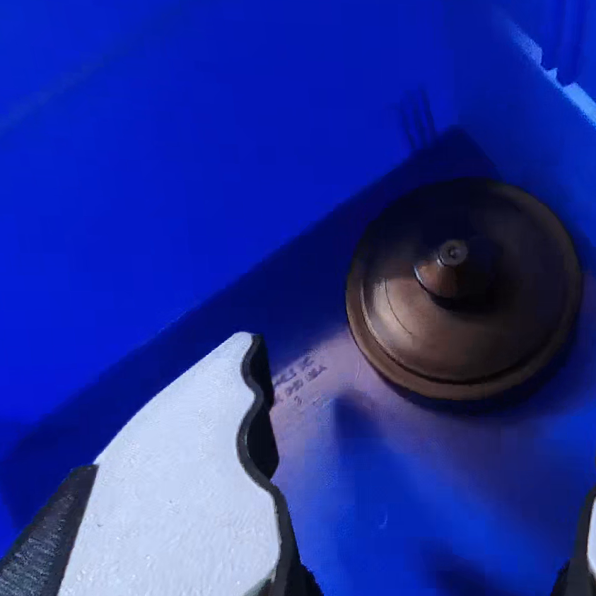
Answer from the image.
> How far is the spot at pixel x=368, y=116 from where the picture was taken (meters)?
Roughly 0.170m from the viewpoint.
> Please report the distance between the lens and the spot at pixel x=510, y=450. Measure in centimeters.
That's 14.4cm.
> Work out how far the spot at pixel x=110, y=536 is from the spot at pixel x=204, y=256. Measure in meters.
approx 0.111m
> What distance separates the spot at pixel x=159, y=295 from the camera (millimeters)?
Estimated at 186mm.
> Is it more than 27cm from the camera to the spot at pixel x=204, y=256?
No.
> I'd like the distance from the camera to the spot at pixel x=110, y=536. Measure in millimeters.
81mm or so.
